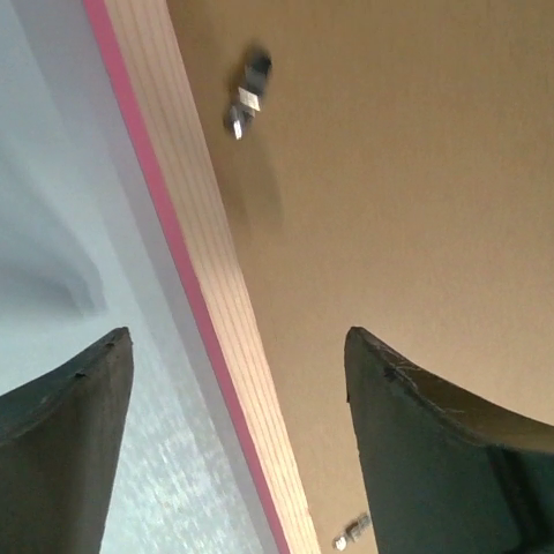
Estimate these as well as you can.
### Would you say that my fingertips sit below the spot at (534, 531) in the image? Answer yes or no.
No.

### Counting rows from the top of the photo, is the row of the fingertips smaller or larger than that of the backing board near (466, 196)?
The row number is larger for the fingertips.

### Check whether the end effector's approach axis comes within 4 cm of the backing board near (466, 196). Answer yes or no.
No

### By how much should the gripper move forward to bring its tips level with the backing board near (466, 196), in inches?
Estimated 3.2 in.

